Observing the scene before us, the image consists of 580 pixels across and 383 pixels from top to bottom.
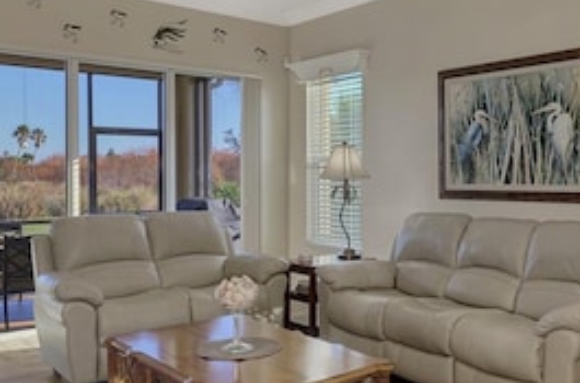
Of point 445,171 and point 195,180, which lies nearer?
point 445,171

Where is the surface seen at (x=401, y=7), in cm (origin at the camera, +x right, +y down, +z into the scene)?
(97, -157, 532)

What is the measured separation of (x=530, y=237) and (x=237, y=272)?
217 centimetres

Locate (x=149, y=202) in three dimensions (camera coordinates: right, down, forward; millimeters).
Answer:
(-1234, 87, 6181)

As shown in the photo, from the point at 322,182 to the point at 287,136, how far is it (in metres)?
0.67

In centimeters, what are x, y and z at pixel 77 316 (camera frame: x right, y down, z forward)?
(-121, 72, 405)

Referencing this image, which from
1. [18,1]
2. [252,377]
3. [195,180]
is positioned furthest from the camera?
[195,180]

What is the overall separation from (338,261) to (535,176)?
1.65 meters

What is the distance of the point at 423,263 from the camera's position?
452 centimetres

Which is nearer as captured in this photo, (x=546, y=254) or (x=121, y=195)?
(x=546, y=254)

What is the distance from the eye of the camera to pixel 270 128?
6670 millimetres

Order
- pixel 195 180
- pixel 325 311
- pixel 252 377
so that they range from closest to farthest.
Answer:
pixel 252 377, pixel 325 311, pixel 195 180

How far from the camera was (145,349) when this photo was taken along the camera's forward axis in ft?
10.4

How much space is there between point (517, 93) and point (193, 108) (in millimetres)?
3280

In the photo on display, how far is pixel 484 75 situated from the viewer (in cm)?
458

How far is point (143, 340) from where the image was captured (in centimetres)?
334

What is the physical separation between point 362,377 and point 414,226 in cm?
216

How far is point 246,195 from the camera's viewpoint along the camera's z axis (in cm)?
673

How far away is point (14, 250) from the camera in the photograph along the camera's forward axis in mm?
5554

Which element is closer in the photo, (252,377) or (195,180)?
(252,377)

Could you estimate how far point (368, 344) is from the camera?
414cm

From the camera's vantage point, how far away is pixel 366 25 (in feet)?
18.7

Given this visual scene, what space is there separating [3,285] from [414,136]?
353cm
